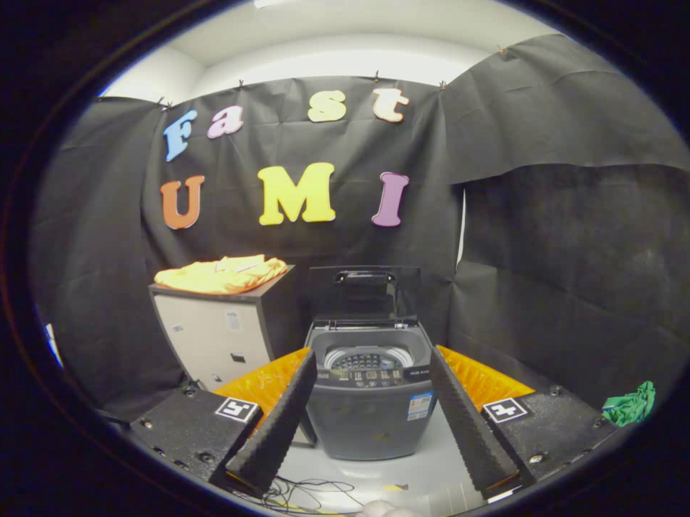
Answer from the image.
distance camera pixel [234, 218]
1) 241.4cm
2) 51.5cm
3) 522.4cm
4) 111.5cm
4
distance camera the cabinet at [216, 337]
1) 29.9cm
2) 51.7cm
2
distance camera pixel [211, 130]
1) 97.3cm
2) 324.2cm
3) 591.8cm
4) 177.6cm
1
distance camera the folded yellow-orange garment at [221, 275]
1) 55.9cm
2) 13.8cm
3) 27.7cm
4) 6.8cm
1
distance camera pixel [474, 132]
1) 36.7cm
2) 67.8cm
2
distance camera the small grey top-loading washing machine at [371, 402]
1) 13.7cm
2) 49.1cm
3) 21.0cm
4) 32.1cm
2
